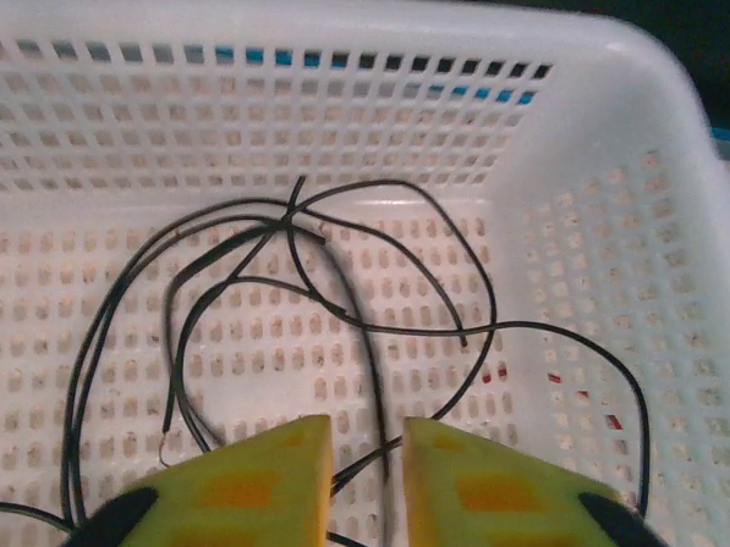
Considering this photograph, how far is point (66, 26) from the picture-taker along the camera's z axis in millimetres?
149

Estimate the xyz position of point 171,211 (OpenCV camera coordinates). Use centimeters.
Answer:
(-9.5, -3.0, 23.1)

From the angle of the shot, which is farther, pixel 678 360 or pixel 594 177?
pixel 594 177

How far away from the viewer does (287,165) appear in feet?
0.748

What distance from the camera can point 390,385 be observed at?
9.21 inches

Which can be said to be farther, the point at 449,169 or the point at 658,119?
the point at 449,169

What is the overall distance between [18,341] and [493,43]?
236 mm

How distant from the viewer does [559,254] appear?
0.229 metres

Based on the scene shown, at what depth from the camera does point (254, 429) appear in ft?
0.713

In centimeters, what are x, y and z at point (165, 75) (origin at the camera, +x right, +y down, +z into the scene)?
(-7.3, -7.3, 17.1)

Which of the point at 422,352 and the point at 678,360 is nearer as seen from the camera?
the point at 678,360

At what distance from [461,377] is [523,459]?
0.565ft

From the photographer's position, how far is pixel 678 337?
0.594ft

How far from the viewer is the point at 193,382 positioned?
21.7 cm

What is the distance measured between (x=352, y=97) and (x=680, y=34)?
20.1 centimetres

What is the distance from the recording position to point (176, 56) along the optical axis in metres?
0.165

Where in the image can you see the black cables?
[289, 226]

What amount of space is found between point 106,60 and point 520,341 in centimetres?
22.1
